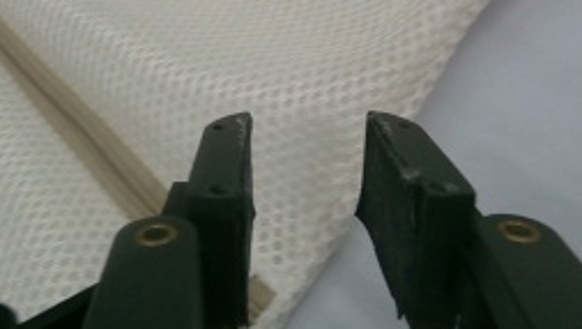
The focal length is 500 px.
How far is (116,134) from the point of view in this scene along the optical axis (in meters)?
0.167

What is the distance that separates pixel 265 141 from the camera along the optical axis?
0.147m

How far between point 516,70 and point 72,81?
155 mm

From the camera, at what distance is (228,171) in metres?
0.082

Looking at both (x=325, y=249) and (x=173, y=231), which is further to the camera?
(x=325, y=249)

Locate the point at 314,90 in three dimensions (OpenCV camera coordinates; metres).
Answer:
(0.007, -0.023, 0.152)

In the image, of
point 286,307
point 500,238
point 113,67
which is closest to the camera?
point 500,238

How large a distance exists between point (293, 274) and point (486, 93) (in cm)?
8.9

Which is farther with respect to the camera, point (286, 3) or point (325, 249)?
point (286, 3)

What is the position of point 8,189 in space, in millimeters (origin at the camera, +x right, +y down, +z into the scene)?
(-94, 8, 164)

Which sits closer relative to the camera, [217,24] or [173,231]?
[173,231]

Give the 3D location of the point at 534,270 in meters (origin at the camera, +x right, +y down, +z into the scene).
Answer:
(0.031, 0.013, 0.065)

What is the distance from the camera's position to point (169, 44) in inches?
7.06

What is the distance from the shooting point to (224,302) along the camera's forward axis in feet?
0.260

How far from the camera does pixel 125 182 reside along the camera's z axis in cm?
15.9

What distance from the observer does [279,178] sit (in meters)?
0.138

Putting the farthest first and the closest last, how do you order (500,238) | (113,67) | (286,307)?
(113,67) > (286,307) > (500,238)

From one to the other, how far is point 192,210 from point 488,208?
99 millimetres

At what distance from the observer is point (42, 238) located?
0.495ft

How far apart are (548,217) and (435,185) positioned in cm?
8.2

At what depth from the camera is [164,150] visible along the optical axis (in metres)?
0.160

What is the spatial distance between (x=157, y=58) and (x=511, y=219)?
13.5cm

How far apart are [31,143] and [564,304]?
168 millimetres
